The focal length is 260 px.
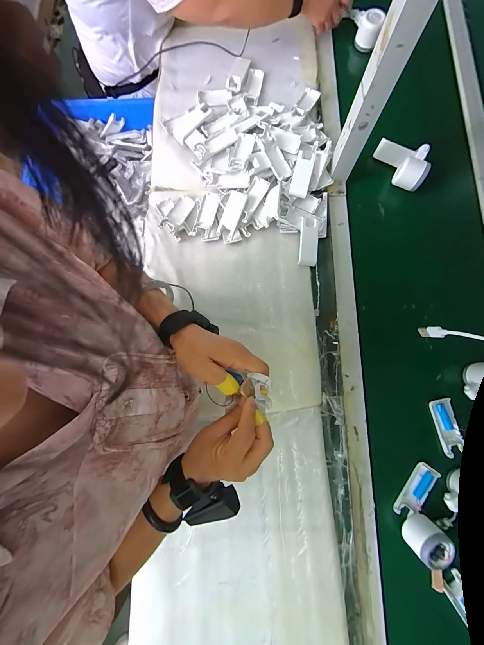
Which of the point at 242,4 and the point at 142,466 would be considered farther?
the point at 242,4

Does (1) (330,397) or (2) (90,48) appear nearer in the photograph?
(1) (330,397)

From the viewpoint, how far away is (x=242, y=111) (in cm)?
59.7

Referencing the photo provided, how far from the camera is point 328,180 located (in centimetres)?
56.7

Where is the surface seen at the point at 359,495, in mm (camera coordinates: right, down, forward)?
(218, 323, 480)

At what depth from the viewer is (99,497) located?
0.724ft

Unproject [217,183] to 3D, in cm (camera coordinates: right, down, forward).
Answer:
(-5.4, -31.3, 58.0)

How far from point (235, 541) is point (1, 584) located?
415 millimetres

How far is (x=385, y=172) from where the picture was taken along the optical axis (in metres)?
0.610

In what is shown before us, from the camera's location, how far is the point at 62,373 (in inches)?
7.85

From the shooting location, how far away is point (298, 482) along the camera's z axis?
0.488m

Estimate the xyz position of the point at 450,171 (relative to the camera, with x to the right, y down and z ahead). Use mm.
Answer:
(509, -369, 627)

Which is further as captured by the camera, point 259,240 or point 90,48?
point 90,48

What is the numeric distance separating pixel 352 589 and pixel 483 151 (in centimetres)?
96.4

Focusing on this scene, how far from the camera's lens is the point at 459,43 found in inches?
26.36

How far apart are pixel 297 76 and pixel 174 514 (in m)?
0.927

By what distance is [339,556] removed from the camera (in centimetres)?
45.9

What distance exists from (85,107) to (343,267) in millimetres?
826

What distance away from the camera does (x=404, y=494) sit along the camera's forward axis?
18.80 inches

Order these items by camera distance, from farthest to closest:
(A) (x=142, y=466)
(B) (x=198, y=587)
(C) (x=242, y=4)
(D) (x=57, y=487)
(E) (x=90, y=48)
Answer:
(E) (x=90, y=48) → (C) (x=242, y=4) → (B) (x=198, y=587) → (A) (x=142, y=466) → (D) (x=57, y=487)

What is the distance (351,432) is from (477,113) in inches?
31.96

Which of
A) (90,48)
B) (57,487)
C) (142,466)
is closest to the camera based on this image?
(57,487)

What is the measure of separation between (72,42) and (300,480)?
1.153m
